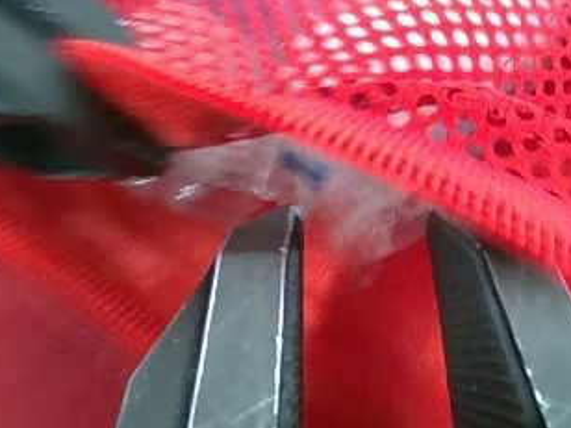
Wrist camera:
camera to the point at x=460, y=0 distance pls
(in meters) roughly 0.106 m
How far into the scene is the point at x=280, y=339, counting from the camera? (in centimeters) roughly 6.9 cm
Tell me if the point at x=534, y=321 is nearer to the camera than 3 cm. no
